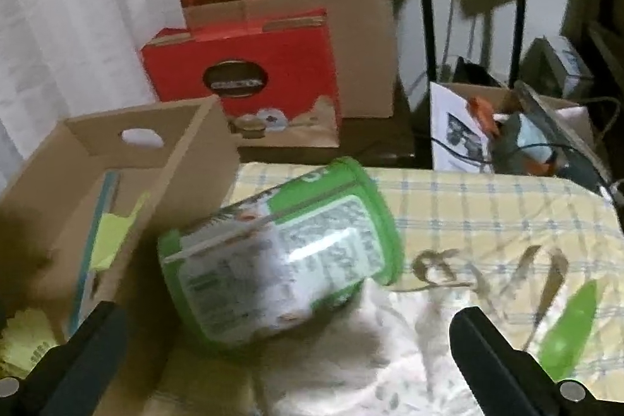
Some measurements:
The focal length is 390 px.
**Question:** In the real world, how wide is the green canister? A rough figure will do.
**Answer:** 3 inches

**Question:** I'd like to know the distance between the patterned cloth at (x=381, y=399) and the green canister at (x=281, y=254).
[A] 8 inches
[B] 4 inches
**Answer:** [B]

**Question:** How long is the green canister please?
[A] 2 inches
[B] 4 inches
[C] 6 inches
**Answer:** [C]

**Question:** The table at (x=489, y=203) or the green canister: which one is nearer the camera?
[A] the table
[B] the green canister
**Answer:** [B]

